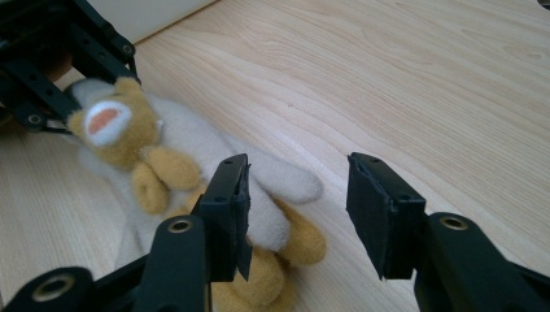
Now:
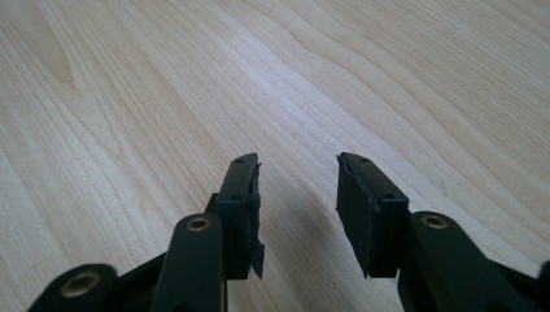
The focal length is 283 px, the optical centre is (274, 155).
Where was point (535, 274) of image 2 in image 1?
out of view
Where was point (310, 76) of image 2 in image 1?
hidden
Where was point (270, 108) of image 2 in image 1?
[327, 210]
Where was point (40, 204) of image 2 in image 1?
hidden
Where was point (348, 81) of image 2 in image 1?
hidden
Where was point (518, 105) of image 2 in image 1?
[530, 196]
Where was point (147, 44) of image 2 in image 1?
hidden
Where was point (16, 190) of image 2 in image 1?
hidden
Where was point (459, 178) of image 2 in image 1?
hidden
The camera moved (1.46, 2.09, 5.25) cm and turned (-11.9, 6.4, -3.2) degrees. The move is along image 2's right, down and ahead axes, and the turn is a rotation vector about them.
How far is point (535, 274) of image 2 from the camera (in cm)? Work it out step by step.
Same point in image 1: out of view, so can't triangulate
Depth ≈ 11.5 cm
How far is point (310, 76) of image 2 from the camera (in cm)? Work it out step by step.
Same point in image 1: hidden, so can't triangulate
Depth ≈ 14.7 cm
